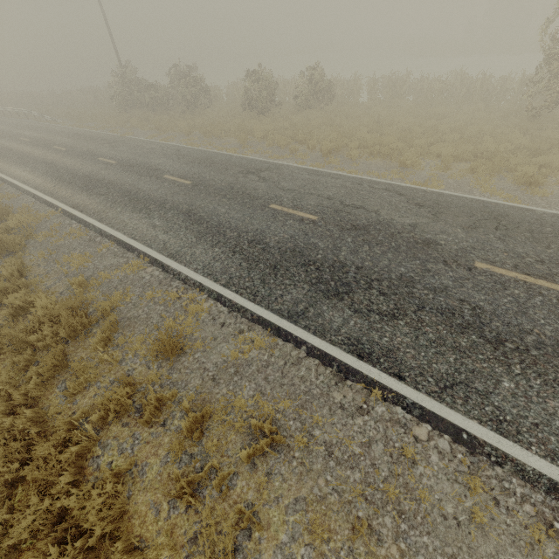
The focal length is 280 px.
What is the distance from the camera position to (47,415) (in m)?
4.80

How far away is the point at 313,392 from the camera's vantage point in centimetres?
461

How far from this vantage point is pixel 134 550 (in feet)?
11.1

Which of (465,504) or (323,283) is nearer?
(465,504)

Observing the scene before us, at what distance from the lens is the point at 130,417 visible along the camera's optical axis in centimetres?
457

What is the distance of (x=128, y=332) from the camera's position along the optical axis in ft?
19.5

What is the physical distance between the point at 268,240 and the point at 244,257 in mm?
870

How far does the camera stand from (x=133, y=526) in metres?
3.57

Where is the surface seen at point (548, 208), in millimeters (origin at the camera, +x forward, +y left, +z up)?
(8047, -7758, 2049)

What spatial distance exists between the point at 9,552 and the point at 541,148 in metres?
17.3

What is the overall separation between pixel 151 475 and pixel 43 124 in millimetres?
32548

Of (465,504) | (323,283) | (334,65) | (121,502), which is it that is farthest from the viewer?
(334,65)

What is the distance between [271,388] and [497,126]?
644 inches

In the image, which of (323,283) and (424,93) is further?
(424,93)

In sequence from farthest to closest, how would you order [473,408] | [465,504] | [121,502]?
[473,408]
[121,502]
[465,504]

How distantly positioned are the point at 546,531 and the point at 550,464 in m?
0.73

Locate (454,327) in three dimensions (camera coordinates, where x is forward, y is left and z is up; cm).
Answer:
(502, -315, -87)

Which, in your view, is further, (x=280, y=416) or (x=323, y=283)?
(x=323, y=283)

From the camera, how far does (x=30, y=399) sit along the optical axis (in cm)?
492

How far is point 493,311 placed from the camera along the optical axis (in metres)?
5.19

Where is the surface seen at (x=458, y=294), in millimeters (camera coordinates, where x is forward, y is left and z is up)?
(5559, -3570, -304)

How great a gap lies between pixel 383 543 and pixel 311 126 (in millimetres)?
17324

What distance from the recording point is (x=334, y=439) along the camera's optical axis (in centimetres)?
406
